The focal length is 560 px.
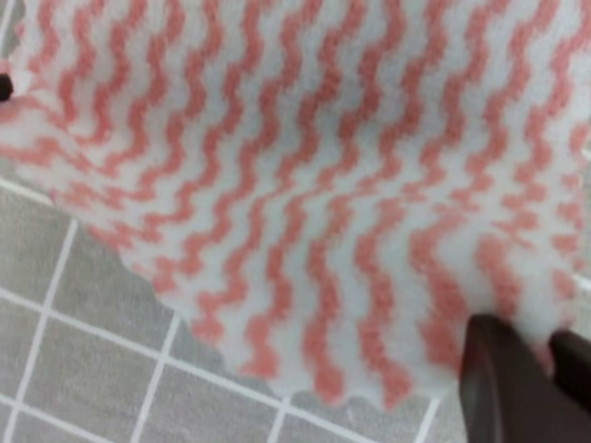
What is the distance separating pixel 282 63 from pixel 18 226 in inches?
4.59

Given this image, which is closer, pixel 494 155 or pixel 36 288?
pixel 494 155

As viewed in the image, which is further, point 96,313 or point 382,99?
point 96,313

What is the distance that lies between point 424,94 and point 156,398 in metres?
0.141

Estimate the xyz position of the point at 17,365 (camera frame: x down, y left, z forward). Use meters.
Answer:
(0.049, 0.102, 0.216)

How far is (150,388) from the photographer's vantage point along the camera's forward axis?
0.684 feet

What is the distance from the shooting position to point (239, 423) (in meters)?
0.205

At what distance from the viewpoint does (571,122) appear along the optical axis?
0.531 ft

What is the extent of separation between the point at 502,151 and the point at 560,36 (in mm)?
36

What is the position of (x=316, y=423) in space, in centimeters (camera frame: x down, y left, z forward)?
(6.6, -1.1, 20.1)

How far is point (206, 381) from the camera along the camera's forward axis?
20.6cm

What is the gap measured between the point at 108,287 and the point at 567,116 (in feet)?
0.531

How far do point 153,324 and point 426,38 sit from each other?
0.134 m

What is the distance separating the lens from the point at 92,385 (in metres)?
0.212

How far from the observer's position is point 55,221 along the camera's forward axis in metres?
0.209

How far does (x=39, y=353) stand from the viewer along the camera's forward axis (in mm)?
214

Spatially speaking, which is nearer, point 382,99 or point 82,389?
point 382,99

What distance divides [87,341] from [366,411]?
0.345ft

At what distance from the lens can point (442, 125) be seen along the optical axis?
16.8 centimetres

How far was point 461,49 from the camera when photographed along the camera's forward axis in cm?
16.5

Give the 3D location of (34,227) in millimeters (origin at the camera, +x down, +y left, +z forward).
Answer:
(-4, 93, 210)
